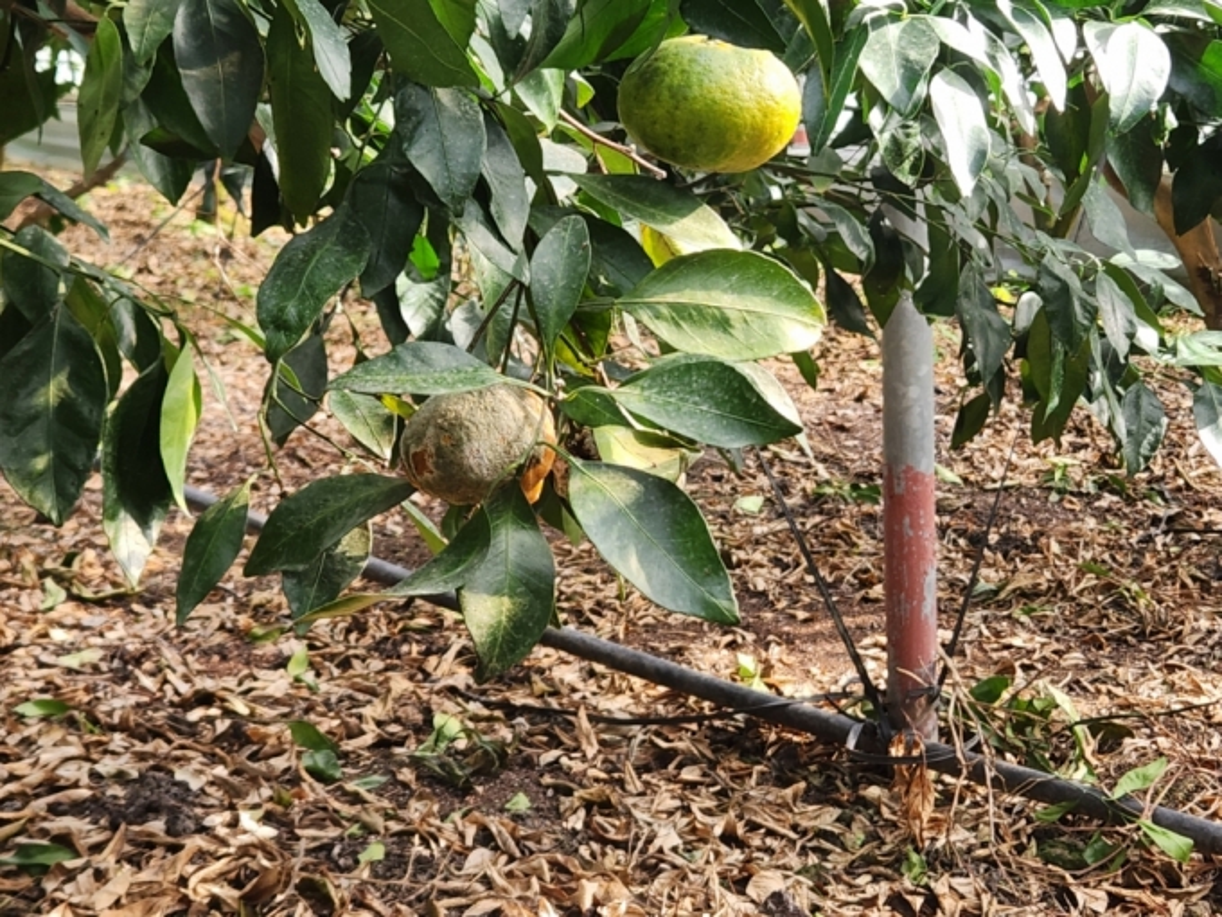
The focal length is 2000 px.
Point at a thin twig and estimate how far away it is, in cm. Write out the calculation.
Location: (611, 144)
Opposite edges: (561, 115), (665, 177)
Size in the image = √((665 - 561)² + (177 - 115)²) = 121 px
Physical size ≈ 5.3 cm
Distance = focal length × physical size / size in the image = 2000 × 5.3 / 121 = 87.6 cm
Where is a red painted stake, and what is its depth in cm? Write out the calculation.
Location: (908, 520)
Opposite edges: (904, 293), (922, 736)
Size in the image = √((922 - 904)² + (736 - 293)²) = 443 px
Physical size ≈ 36.0 cm
Distance = focal length × physical size / size in the image = 2000 × 36.0 / 443 = 162.5 cm
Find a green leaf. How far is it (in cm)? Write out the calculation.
Location: (135, 473)
Opposite edges: (132, 587), (144, 371)
Size in the image = √((144 - 132)² + (587 - 371)²) = 216 px
Physical size ≈ 10.1 cm
Distance = focal length × physical size / size in the image = 2000 × 10.1 / 216 = 93.5 cm
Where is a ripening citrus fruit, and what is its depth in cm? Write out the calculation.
Location: (710, 105)
Opposite edges: (620, 97), (800, 112)
Size in the image = √((800 - 620)² + (112 - 97)²) = 181 px
Physical size ≈ 7.1 cm
Distance = focal length × physical size / size in the image = 2000 × 7.1 / 181 = 78.5 cm
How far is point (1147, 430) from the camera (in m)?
1.25
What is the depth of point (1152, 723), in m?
1.81
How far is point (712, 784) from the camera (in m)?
1.75
